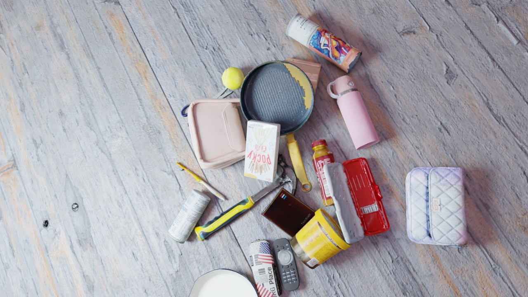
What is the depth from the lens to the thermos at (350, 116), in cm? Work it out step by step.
Edge pixels: (336, 78), (370, 146)
Physical size across the line of sight ≈ 20.3 cm
Size in pixels = √((370 − 336)² + (146 − 78)²) = 76 px
Focal length ≈ 380 px
Depth = focal length × physical size / size in pixels = 380 × 20.3 / 76 = 101.5 cm
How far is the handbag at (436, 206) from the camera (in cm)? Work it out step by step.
Edge pixels: (436, 167), (436, 245)
Physical size across the line of sight ≈ 19.2 cm
Size in pixels = 245 − 167 = 78 px
Depth = focal length × physical size / size in pixels = 380 × 19.2 / 78 = 93.5 cm
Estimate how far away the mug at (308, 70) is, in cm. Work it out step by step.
Edge pixels: (286, 58), (315, 91)
Physical size across the line of sight ≈ 12.3 cm
Size in pixels = √((315 − 286)² + (91 − 58)²) = 44 px
Depth = focal length × physical size / size in pixels = 380 × 12.3 / 44 = 106.2 cm
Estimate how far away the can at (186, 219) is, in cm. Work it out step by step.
Edge pixels: (202, 192), (174, 240)
Physical size across the line of sight ≈ 15.7 cm
Size in pixels = √((202 − 174)² + (240 − 192)²) = 56 px
Depth = focal length × physical size / size in pixels = 380 × 15.7 / 56 = 106.5 cm
